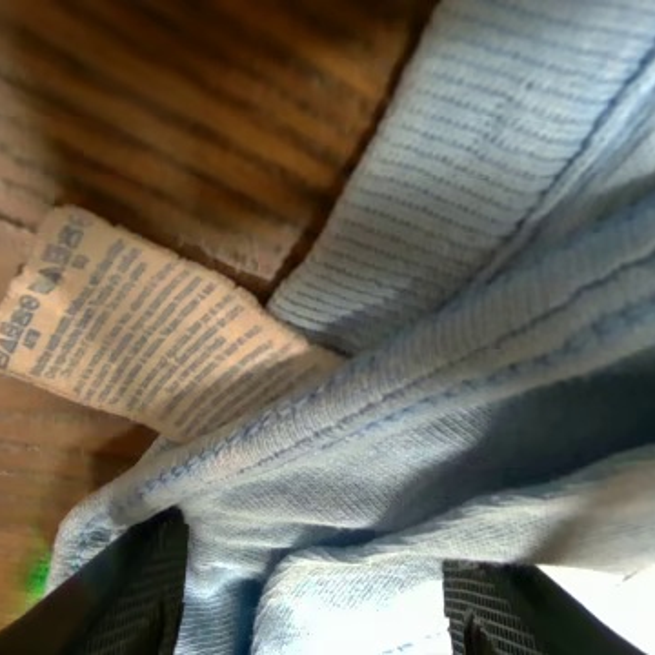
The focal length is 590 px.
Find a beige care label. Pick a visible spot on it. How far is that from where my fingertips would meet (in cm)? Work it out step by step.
Where the fingertips would meet: pixel (312, 538), depth ~ 9.5 cm
Beige care label: pixel (128, 328), depth ~ 5.9 cm
Forward = object depth - fingertip depth = 5.9 - 9.5 = -3.6 cm
Right of the fingertips ~ -1.8 cm
Down from the fingertips ~ -3.4 cm
Straight-line distance = sqrt(forward**2 + right**2 + down**2) = sqrt((-3.6)**2 + (-1.8)**2 + (-3.4)**2) = 5.3 cm
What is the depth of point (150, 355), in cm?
6.2
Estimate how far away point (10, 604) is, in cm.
13.1
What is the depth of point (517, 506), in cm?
7.2
